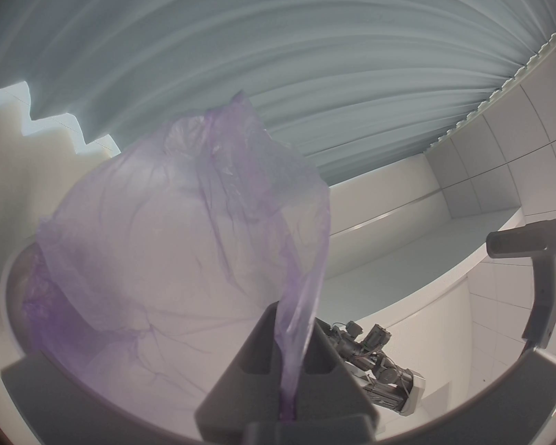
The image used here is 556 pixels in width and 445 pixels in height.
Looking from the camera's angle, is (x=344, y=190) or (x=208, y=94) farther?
(x=344, y=190)

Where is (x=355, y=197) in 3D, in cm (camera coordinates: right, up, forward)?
(86.1, 27.2, 187.1)

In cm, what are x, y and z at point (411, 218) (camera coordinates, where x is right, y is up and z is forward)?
(150.9, 3.2, 171.3)

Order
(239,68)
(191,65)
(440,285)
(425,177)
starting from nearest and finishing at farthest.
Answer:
(191,65), (239,68), (440,285), (425,177)

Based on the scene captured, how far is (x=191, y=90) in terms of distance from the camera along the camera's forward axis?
1.422 feet

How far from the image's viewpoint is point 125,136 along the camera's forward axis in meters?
0.457

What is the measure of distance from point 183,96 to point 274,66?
0.989 feet

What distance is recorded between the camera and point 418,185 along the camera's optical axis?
65.52 inches

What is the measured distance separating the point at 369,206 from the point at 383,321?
1.273 metres

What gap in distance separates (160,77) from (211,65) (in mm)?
135

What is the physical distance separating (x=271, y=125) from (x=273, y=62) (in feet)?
0.981

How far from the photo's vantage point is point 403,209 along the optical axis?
173.6cm

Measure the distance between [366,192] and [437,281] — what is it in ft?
4.044

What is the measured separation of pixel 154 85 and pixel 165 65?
5.7 centimetres

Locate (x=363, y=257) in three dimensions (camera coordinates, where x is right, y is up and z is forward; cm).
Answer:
(96.4, -40.5, 189.0)

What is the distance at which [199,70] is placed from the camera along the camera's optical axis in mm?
328

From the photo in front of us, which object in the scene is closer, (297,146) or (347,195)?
(297,146)

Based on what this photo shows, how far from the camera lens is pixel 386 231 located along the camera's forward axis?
1.802 m

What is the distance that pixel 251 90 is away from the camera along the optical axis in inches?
19.30

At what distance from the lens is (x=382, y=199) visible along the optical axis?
1792 mm

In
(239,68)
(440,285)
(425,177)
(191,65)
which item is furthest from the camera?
(425,177)

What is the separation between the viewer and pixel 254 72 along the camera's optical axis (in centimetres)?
44.5

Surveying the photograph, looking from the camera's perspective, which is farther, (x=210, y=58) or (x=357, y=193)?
(x=357, y=193)
